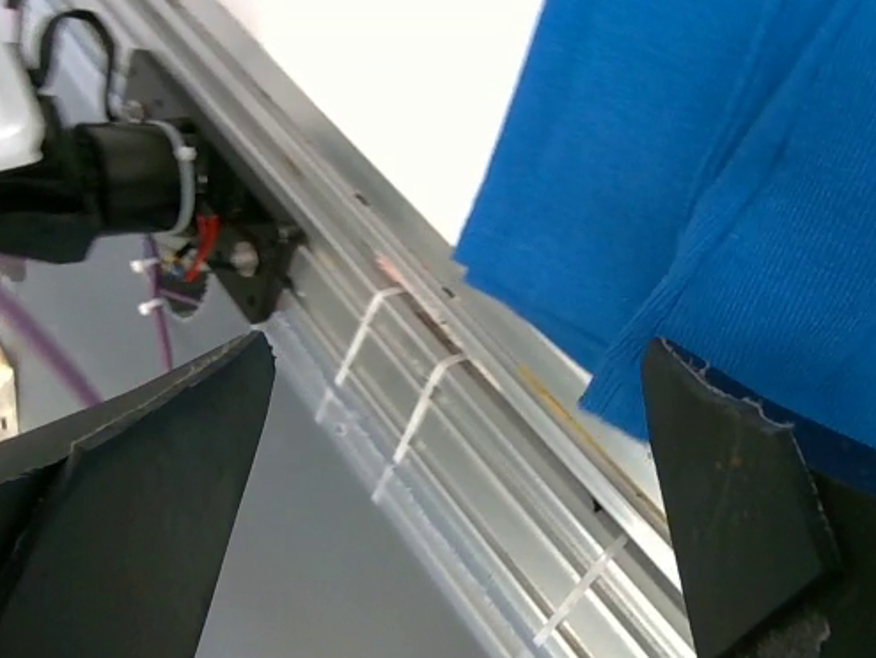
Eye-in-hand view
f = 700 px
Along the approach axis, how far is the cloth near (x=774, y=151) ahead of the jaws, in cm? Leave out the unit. 6.1
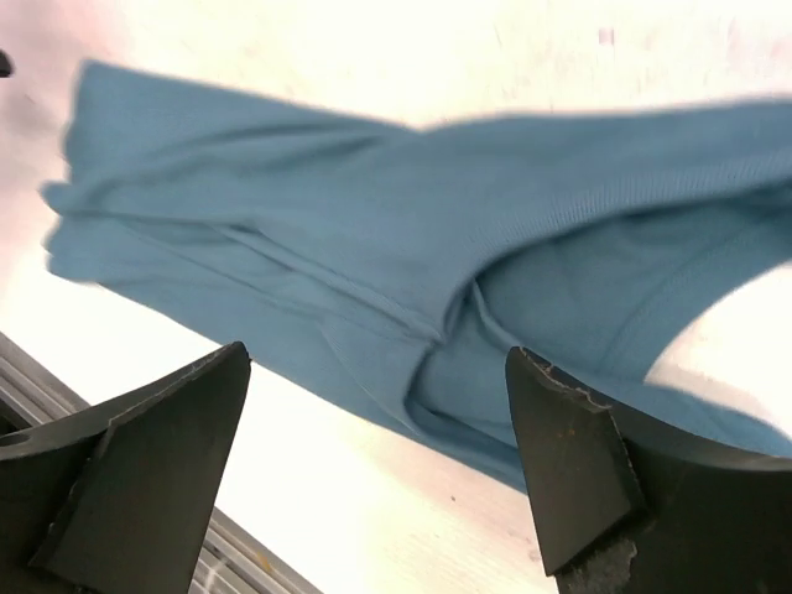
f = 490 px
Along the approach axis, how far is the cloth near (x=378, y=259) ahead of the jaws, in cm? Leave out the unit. 10.9
